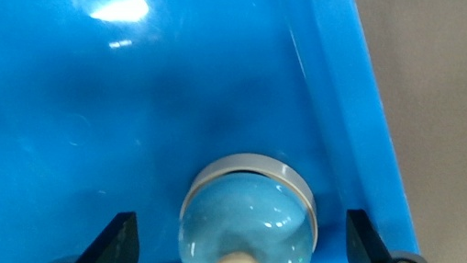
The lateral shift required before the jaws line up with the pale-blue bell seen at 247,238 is 0.4cm to the right.
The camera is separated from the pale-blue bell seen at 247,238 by 13.3cm.
